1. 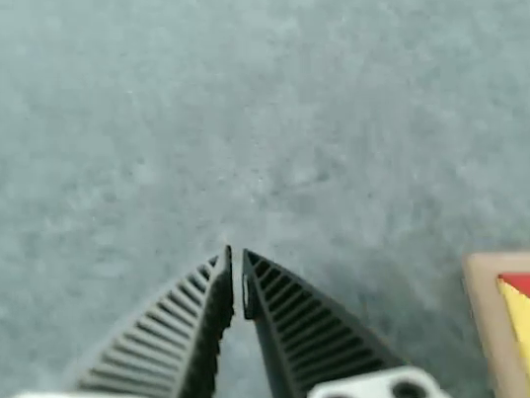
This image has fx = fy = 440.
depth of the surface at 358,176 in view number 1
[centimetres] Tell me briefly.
21.9 cm.
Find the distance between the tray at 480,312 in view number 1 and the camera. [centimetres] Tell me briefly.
Maybe 17.1 cm.
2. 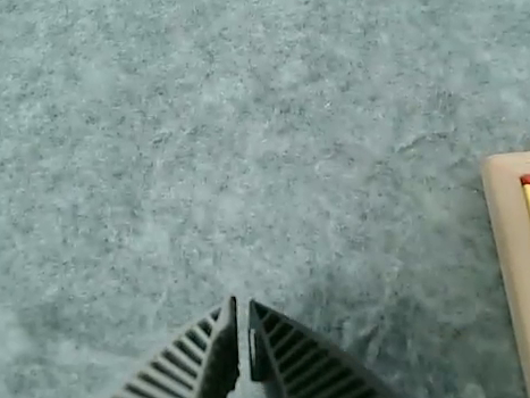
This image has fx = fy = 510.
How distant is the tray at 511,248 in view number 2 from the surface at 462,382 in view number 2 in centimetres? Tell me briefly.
approx 4.6 cm
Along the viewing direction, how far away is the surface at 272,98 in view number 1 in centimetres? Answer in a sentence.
I'd say 25.3 cm.
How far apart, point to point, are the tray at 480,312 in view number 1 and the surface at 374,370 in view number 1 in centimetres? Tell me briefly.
Just about 11.3 cm.
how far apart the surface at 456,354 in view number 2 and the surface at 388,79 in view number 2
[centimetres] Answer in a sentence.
My estimate is 10.8 cm.
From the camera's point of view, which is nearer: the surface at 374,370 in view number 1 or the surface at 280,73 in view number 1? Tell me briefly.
the surface at 374,370 in view number 1
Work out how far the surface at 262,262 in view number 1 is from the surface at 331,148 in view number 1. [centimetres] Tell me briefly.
Around 12.3 cm, point to point.
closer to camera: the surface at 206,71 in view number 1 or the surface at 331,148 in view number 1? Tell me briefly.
Going with the surface at 331,148 in view number 1.
